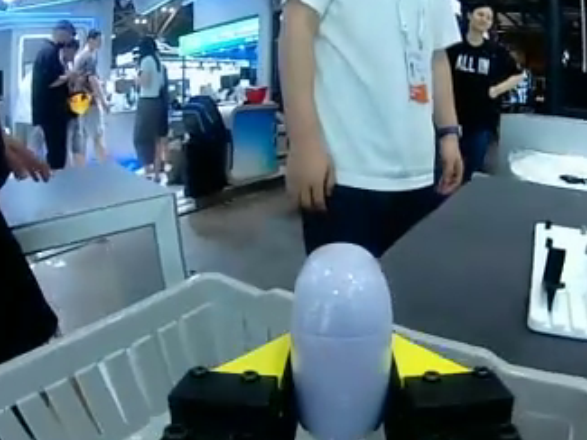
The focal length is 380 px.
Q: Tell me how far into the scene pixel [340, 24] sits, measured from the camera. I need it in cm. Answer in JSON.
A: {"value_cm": 67.9}
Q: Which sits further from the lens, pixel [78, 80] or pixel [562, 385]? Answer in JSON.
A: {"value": "pixel [78, 80]"}
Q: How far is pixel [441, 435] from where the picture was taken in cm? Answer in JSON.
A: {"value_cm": 6.7}
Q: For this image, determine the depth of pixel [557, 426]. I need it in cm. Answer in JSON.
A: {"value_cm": 12.5}
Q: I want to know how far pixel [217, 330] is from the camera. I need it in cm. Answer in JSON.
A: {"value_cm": 24.2}
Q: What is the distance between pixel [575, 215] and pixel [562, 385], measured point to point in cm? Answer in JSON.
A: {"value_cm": 58.4}
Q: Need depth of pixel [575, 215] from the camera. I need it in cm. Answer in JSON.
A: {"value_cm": 55.2}
